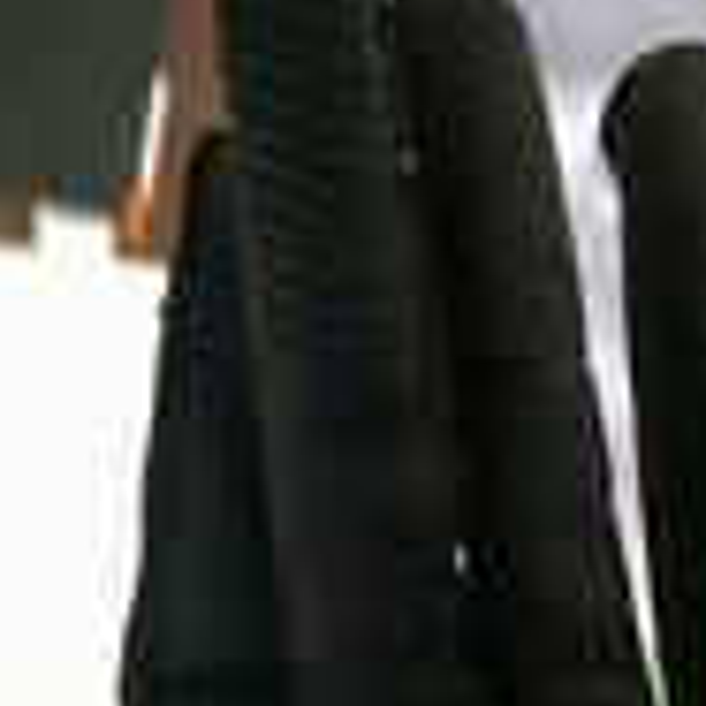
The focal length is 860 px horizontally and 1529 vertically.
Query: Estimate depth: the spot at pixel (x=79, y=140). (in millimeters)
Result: 310 millimeters.
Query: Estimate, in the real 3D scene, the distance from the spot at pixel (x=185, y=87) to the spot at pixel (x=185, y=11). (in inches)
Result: 0.7 inches.
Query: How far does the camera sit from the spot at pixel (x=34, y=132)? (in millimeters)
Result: 289 millimeters.
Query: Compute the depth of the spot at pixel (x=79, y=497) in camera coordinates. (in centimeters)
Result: 34.4 centimeters.
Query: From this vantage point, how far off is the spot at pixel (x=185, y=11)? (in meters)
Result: 0.355 meters.
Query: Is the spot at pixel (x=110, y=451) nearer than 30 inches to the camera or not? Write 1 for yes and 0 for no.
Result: 1
